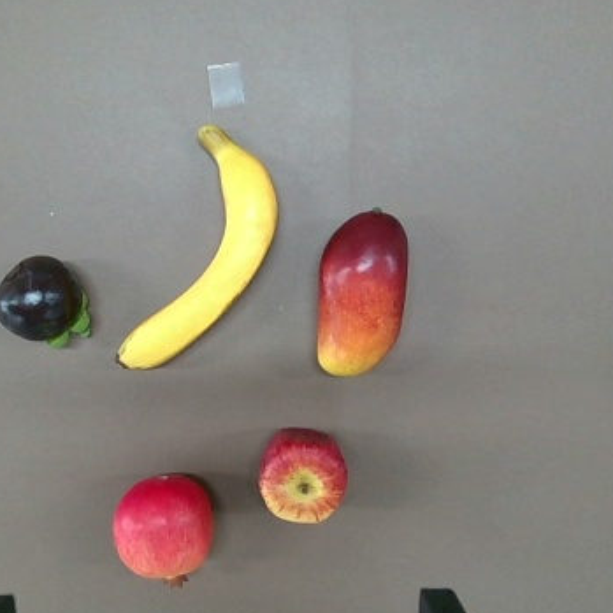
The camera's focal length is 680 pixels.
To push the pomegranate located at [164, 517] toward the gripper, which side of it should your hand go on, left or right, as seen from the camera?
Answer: left
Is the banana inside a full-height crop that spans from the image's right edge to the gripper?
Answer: no
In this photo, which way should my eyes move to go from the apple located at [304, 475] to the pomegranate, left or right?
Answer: left
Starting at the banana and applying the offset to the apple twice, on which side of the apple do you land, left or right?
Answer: right
